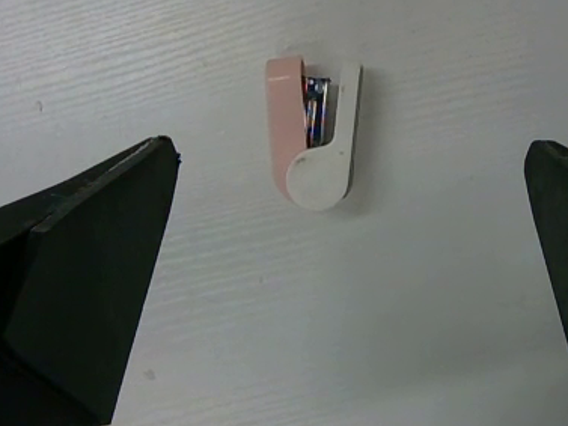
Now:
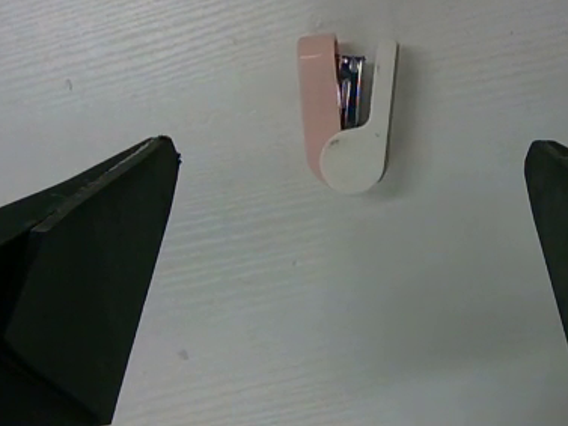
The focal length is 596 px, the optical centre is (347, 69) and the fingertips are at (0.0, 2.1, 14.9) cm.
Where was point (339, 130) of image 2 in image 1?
[305, 148]
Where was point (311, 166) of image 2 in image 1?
[277, 184]
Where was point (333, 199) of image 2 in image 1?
[300, 216]
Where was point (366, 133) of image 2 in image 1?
[330, 152]
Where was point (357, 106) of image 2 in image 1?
[323, 125]
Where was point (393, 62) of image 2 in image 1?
[357, 84]
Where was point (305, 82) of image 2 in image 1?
[272, 102]
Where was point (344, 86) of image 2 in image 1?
[310, 107]
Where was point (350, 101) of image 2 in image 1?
[315, 121]
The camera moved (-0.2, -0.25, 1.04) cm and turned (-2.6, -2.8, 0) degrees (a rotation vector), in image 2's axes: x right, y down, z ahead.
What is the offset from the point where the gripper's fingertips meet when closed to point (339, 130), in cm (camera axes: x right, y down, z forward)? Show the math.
Same point in image 1: (305, 148)
Lens distortion: small, but the point shifts too little to triangulate reliably
Depth by eye ≈ 23.6 cm
Right of the camera = (x - centre x) × depth / focal length = (339 - 347) × 23.6 / 596 = -0.3 cm
Down from the camera = (y - centre y) × depth / focal length = (130 - 69) × 23.6 / 596 = 2.4 cm
Offset = (right, down, depth) - fingertips = (-0.3, 2.4, 23.6) - (0.0, 2.1, 14.9) = (-0.3, 0.3, 8.7) cm
Between the fingers? no
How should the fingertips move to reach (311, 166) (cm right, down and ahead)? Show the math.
Same point in image 1: (277, 184)
Lens distortion: small
Corrected for the turn = (277, 184) rotated by (2.6, 2.8, 0) degrees = (307, 156)
Disparity in y = 156 - 166 = -10 px
Pixels from centre = 156 - 69 = 87 px
Depth = (focal length × move down - pixels from centre × move ahead) / disparity = (596 × (-0.25) - 87 × 1.04) / (-10) = (-149 - 90.48) / (-10) = -239.48 / (-10) = 23.9 cm
Right of the camera = (x - centre x) × depth / focal length = (311 - 347) × 23.9 / 596 = -1.4 cm
Down from the camera = (y - centre y) × depth / focal length = (166 - 69) × 23.9 / 596 = 3.9 cm
Offset = (right, down, depth) - fingertips = (-1.4, 3.9, 23.9) - (0.0, 2.1, 14.9) = (-1.4, 1.8, 9.0) cm
Between the fingers? no
